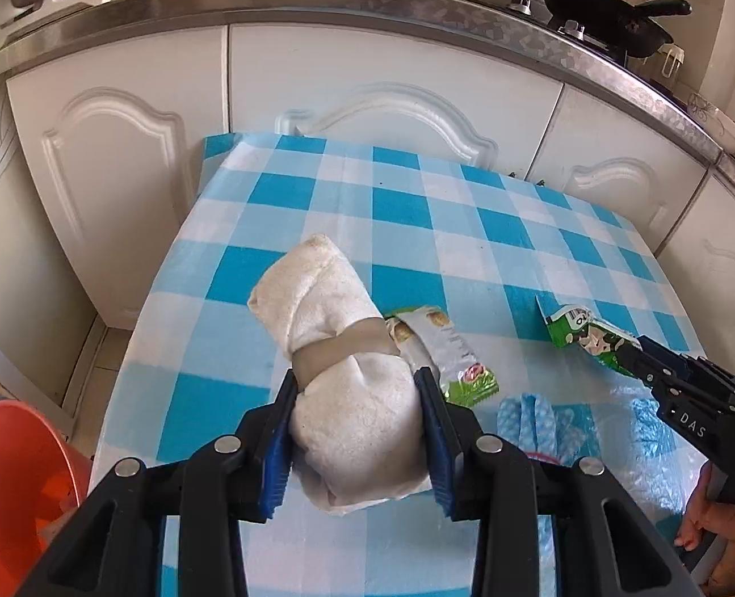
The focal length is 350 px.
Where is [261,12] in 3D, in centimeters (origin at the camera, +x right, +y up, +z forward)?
(-11.0, 30.0, 26.0)

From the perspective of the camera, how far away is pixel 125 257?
522 mm

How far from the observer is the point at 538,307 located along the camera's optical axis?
27.3 cm

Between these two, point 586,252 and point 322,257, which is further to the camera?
point 586,252

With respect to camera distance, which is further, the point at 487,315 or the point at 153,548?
the point at 487,315

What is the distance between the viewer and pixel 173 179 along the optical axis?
16.41 inches

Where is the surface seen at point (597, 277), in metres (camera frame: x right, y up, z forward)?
(0.254, 0.021, 0.323)

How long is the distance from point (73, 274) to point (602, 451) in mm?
994

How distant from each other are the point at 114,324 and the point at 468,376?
83.2cm

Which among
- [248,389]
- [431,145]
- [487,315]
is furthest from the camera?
[431,145]

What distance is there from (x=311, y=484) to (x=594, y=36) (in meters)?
0.792

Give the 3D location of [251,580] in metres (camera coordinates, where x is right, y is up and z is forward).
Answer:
(-0.054, -0.135, 0.118)

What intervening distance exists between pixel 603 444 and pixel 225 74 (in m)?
0.515

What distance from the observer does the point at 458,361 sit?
0.655 ft

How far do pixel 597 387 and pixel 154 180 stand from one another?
579mm

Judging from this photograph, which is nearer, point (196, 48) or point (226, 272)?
point (226, 272)

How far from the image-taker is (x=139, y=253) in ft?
1.697

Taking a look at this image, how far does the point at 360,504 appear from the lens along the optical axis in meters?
0.091

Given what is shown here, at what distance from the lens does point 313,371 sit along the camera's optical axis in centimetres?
10.0

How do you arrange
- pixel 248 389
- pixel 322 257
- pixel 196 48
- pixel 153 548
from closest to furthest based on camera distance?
pixel 153 548
pixel 322 257
pixel 248 389
pixel 196 48

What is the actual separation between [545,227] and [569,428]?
26.4 centimetres

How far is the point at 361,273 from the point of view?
0.847ft

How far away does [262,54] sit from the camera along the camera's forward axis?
1.000ft
